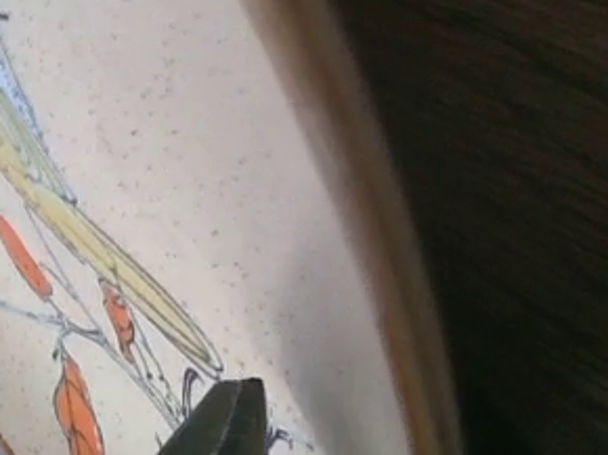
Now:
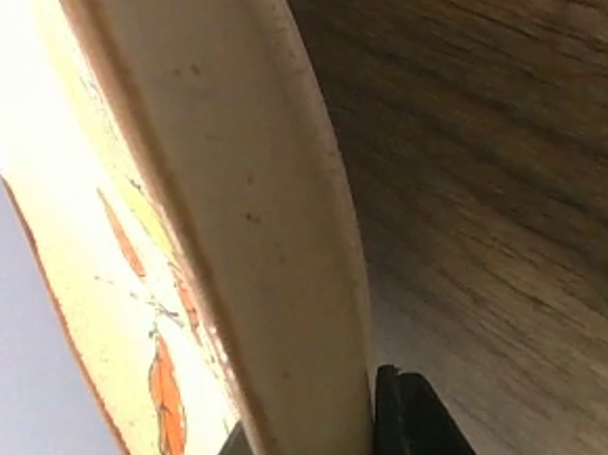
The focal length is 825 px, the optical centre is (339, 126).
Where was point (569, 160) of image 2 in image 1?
out of view
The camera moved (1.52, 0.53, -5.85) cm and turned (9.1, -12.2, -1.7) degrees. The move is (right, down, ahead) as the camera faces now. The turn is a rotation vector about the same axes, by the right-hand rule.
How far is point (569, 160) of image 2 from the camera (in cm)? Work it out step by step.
In image 1: out of view, so can't triangulate
Estimated depth ≈ 9.8 cm
